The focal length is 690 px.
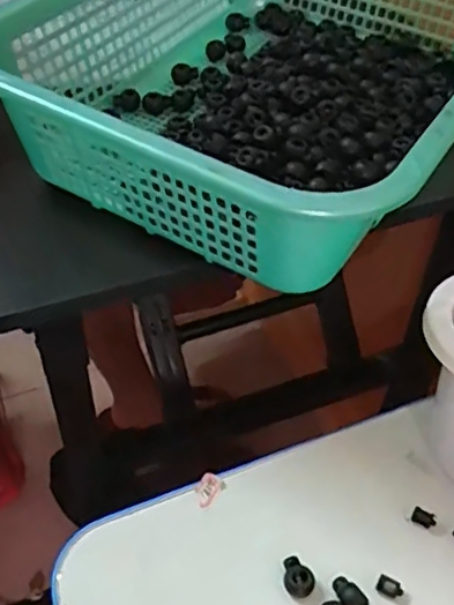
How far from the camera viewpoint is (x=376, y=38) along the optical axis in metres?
0.618

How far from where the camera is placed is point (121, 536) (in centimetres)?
42.1

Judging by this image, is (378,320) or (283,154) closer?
(283,154)

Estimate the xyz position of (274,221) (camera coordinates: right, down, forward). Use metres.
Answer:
(0.025, -0.042, 0.361)

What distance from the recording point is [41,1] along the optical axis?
0.468 meters

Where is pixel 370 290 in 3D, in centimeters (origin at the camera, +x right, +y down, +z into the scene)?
(13.2, -1.1, 64.4)

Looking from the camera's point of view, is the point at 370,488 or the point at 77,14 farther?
the point at 77,14

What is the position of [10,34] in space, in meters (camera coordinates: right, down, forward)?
(-0.143, -0.178, 0.452)

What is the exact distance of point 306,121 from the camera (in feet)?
1.660

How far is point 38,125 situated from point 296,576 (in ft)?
1.033

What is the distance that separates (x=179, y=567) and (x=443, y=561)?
15.8cm

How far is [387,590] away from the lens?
39.9 cm

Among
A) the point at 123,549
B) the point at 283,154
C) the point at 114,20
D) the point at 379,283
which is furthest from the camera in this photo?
the point at 379,283

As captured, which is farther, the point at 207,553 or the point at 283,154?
the point at 283,154

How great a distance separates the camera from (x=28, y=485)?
115.2 centimetres

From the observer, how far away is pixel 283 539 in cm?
42.2

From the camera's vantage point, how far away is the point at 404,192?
0.350 metres

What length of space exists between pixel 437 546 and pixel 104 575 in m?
0.202

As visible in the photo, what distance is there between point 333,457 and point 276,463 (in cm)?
3.8

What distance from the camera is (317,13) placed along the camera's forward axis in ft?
2.128

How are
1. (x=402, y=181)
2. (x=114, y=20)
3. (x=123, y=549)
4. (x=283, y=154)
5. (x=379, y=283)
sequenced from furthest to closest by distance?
(x=379, y=283) > (x=114, y=20) > (x=283, y=154) > (x=123, y=549) > (x=402, y=181)

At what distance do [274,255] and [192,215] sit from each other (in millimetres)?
56

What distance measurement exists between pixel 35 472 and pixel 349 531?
0.861 metres
